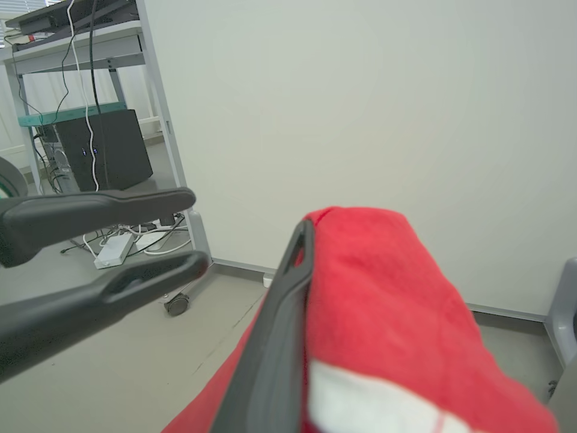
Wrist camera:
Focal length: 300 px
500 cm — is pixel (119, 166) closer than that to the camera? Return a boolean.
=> True
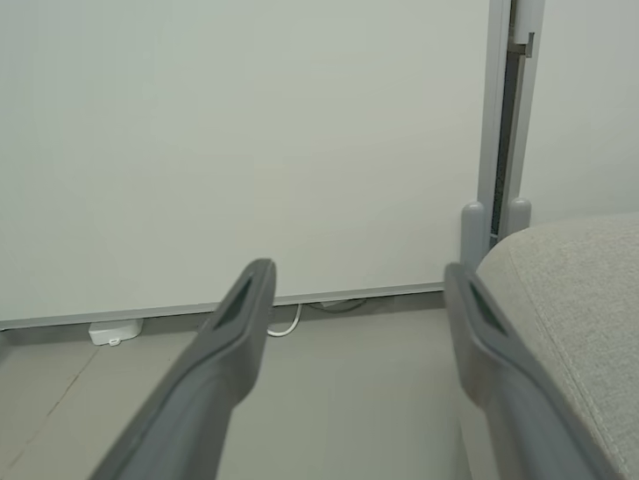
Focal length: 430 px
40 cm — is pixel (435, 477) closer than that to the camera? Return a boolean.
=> False
